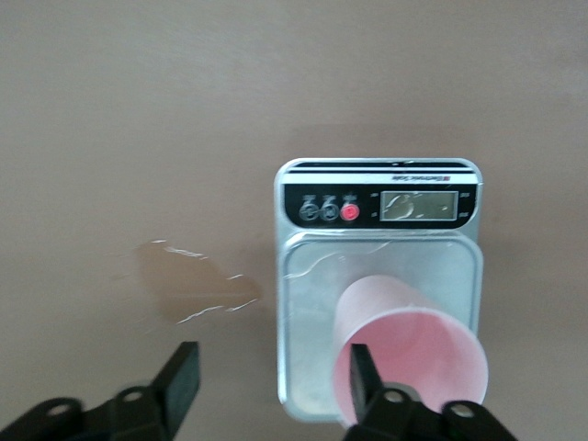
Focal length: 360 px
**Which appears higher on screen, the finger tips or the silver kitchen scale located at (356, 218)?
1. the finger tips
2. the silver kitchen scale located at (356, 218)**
2

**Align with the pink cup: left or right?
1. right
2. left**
1

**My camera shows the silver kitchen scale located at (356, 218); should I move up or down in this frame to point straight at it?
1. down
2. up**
2

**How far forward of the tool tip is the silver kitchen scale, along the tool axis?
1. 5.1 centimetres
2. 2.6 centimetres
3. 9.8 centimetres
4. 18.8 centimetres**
3

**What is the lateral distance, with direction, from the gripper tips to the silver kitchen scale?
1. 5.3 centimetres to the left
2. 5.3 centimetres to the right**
2

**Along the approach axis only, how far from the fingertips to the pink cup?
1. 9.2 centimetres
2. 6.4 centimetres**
2

